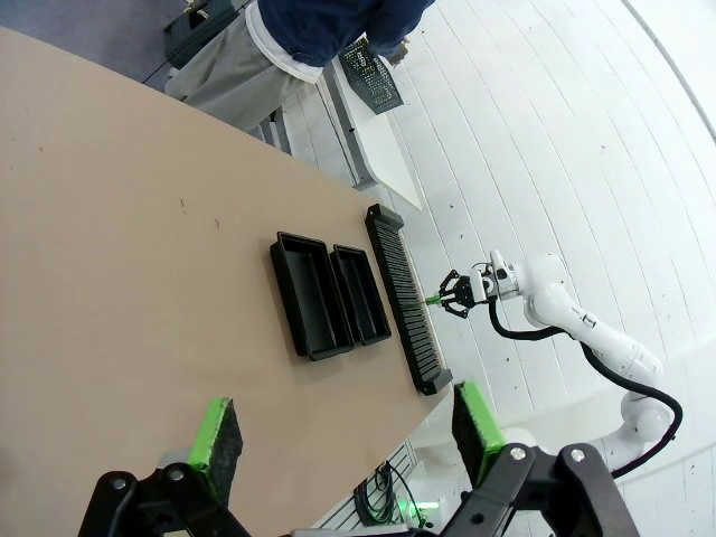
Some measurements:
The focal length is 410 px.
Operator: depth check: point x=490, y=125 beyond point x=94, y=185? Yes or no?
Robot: yes
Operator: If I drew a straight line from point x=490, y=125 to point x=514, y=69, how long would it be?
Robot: 1.2 ft
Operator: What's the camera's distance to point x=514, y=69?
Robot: 6.3 ft
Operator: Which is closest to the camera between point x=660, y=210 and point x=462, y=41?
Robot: point x=660, y=210
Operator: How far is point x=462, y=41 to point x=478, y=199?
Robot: 3.3 ft
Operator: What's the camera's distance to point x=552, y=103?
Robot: 6.0 ft
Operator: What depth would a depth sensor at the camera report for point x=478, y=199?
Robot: 6.6 ft
